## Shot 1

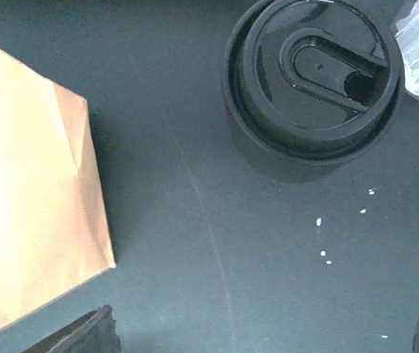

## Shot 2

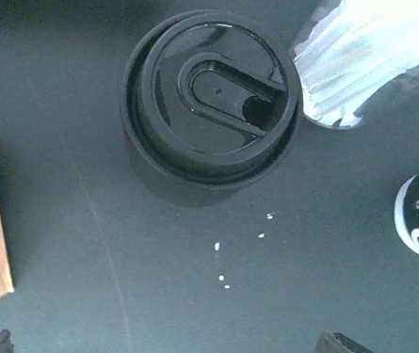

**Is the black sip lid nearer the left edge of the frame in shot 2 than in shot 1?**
yes

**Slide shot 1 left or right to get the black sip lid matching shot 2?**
left

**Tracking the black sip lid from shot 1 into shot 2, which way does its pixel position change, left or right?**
left

